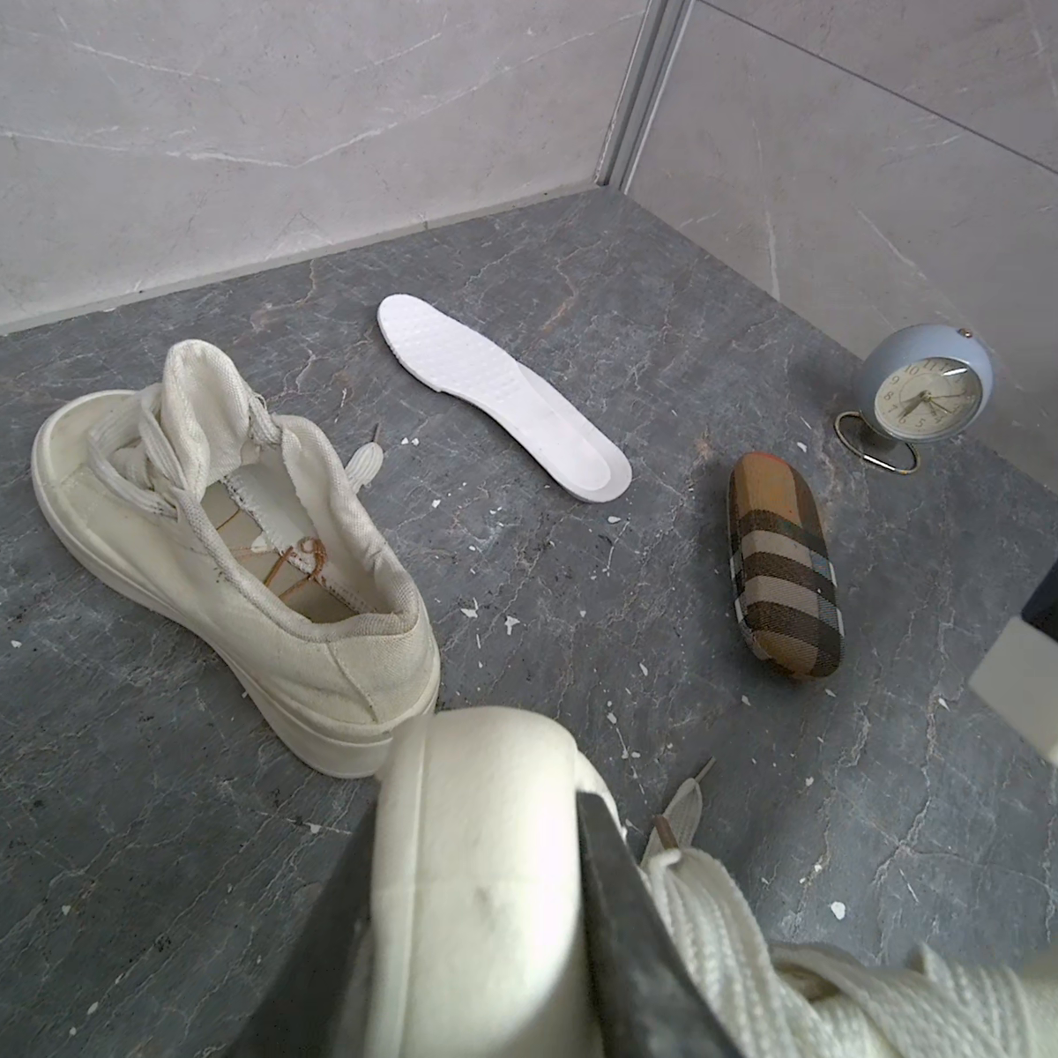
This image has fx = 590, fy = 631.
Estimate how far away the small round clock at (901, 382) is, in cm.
45.3
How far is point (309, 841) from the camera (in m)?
0.258
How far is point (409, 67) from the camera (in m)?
0.509
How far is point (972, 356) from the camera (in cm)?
44.2
